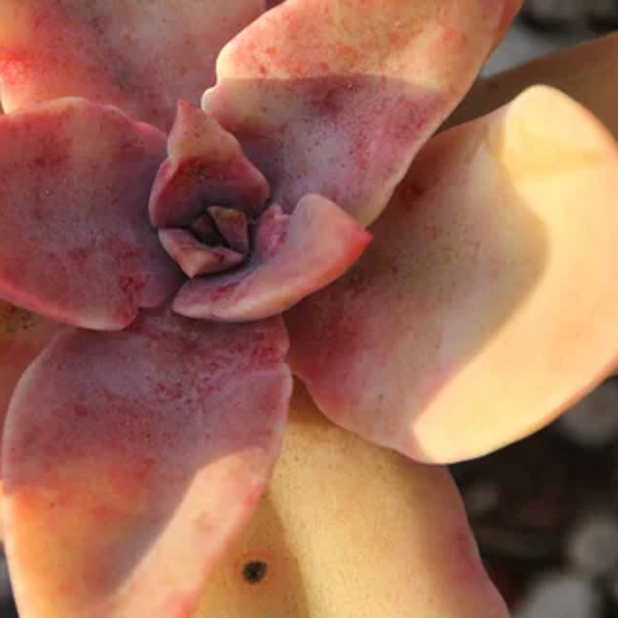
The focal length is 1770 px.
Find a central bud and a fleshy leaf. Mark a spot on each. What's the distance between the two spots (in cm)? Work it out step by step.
Central bud: pixel (205, 196), depth ~ 16.6 cm
Fleshy leaf: pixel (491, 284), depth ~ 15.0 cm
Difference in the image plane ~ 2.6 cm
Depth difference = 16.6 - 15.0 = 1.6 cm
Total distance = sqrt(difference in the image plane**2 + depth difference**2) = sqrt(2.6**2 + 1.6**2) = 3.1 cm
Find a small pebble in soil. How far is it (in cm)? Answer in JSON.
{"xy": [599, 414], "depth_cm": 19.8}
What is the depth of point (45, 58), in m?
0.166
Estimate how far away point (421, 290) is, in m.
0.157
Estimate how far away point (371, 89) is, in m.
0.159
